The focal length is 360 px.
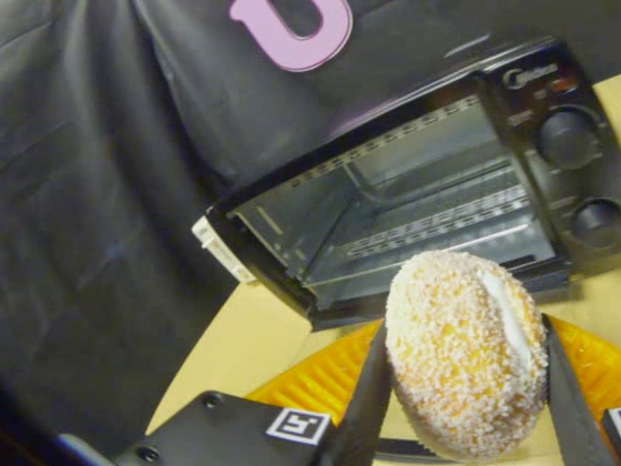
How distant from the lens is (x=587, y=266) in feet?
0.750

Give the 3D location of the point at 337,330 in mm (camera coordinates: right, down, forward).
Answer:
(23, 124, 399)

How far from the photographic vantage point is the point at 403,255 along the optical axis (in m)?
0.356

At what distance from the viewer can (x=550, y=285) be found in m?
0.226

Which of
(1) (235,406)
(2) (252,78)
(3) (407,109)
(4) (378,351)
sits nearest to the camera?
(1) (235,406)

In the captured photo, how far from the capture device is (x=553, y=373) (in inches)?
3.58

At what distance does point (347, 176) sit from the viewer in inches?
19.04

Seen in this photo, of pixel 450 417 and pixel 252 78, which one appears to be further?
pixel 252 78

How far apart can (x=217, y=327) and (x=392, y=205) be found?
1.384 ft

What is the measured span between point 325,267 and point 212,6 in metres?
0.855

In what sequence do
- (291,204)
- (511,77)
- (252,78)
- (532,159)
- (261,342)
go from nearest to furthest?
(511,77)
(532,159)
(291,204)
(261,342)
(252,78)

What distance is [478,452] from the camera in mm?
96

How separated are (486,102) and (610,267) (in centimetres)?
18.5

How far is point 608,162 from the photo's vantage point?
0.153 metres

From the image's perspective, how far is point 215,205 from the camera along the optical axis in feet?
1.077

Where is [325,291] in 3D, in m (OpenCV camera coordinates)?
(0.012, 0.068, 0.373)

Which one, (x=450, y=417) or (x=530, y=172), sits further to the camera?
(x=530, y=172)

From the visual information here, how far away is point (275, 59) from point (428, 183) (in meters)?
0.579

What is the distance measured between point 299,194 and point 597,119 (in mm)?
312

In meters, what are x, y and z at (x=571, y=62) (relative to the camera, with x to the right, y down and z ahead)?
(0.126, -0.101, 0.130)

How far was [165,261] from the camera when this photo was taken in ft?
3.321

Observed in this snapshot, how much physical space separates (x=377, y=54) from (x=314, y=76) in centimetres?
16.8

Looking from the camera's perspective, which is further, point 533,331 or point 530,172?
point 530,172
